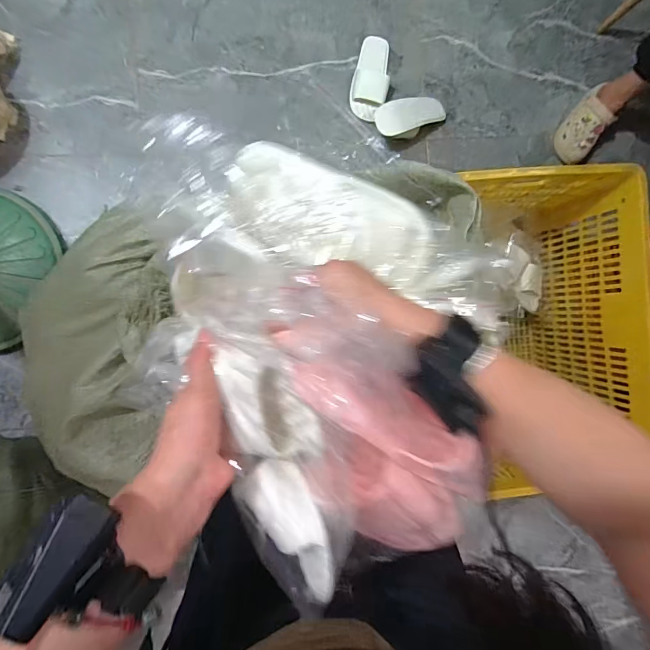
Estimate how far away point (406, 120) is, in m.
1.126
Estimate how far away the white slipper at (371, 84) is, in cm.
114.8
